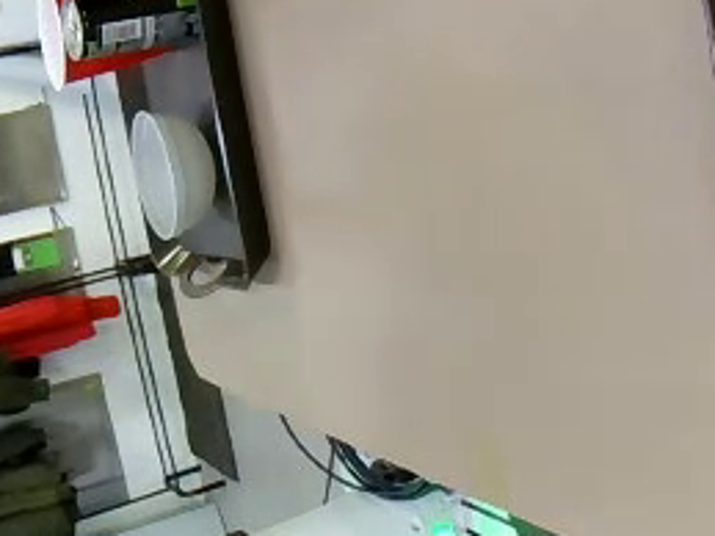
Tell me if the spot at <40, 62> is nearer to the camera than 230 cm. No.
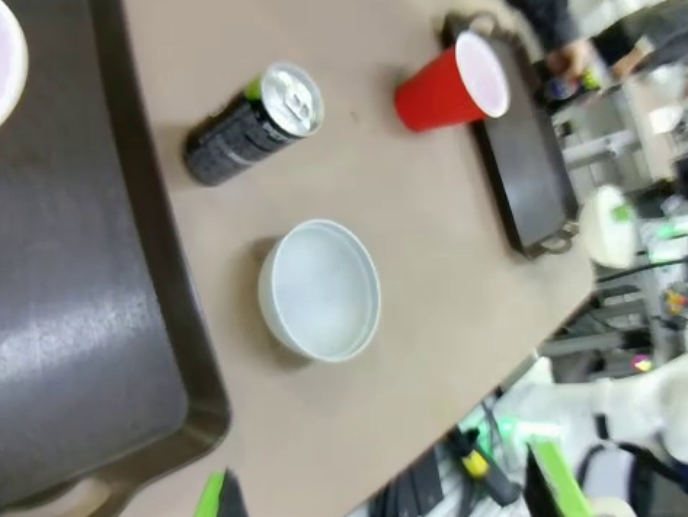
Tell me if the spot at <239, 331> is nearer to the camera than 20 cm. No.
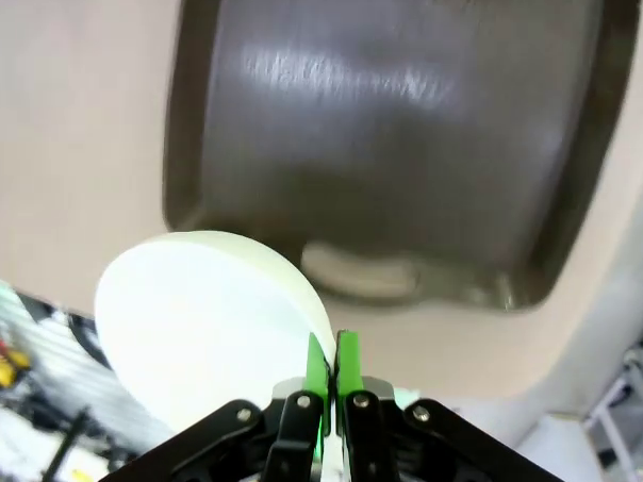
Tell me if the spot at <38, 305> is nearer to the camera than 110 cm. Yes.
